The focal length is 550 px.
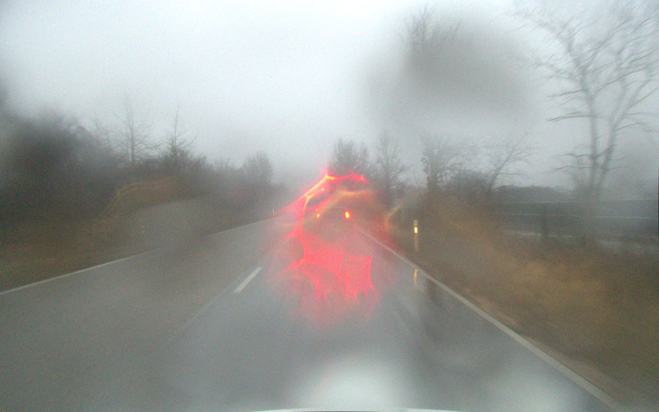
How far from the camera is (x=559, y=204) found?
16.5m

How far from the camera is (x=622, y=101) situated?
16408 mm

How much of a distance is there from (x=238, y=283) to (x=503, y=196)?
583 inches

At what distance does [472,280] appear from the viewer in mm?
11312

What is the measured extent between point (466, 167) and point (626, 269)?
1613cm

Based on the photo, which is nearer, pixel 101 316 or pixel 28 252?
pixel 101 316

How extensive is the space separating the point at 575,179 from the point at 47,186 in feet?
57.8

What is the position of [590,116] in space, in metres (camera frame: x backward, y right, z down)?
(-15.37, 7.08, -2.29)

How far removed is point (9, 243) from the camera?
1585cm

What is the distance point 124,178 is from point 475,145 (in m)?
18.3

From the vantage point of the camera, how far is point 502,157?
22978 millimetres

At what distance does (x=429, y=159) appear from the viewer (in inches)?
1126

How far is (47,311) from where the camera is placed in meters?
7.95

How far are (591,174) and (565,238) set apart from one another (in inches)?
70.1

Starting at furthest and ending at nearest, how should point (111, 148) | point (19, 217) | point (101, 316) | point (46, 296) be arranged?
point (111, 148) → point (19, 217) → point (46, 296) → point (101, 316)

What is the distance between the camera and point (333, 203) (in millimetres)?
21180

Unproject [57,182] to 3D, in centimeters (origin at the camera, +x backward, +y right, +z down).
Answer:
(-2163, -1081, -74)

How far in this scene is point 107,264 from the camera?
13748 millimetres

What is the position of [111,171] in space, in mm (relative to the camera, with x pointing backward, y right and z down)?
(-27420, -11084, -1480)

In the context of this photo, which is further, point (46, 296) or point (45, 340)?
point (46, 296)

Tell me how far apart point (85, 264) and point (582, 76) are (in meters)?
14.1

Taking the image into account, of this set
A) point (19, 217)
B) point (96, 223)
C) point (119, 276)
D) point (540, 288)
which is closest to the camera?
point (540, 288)

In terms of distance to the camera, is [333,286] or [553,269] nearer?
[553,269]
